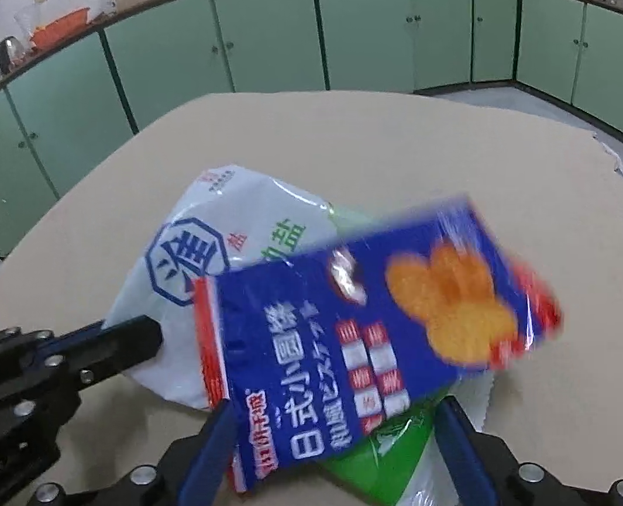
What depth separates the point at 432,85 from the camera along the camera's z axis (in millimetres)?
1794

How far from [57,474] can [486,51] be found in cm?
244.6

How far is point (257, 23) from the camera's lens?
127.9 centimetres

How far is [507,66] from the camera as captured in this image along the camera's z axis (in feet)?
6.214

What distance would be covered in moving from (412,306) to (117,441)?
0.141m

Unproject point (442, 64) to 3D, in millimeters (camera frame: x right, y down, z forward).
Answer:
(697, -1089, 1721)

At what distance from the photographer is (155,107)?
132.3 centimetres

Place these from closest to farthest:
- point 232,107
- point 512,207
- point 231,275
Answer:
point 231,275 → point 512,207 → point 232,107

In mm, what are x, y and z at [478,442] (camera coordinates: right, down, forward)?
(44, 49, 77)

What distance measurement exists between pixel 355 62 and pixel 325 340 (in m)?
1.738

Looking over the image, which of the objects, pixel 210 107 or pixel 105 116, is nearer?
pixel 210 107

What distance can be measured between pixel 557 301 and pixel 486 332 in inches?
2.89

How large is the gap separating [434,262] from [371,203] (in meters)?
0.103

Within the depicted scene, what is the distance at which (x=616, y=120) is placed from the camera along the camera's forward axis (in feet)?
4.482

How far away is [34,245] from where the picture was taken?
290 mm

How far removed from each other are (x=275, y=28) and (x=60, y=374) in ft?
5.227

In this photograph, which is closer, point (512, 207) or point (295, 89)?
point (512, 207)

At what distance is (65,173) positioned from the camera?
49.59 inches

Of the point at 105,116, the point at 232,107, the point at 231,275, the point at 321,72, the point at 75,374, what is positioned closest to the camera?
the point at 75,374

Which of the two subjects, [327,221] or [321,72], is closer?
[327,221]

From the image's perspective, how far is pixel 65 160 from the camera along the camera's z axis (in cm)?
122.9

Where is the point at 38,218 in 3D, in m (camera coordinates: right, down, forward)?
(-1.238, -0.212, 1.282)

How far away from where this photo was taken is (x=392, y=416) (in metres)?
0.103
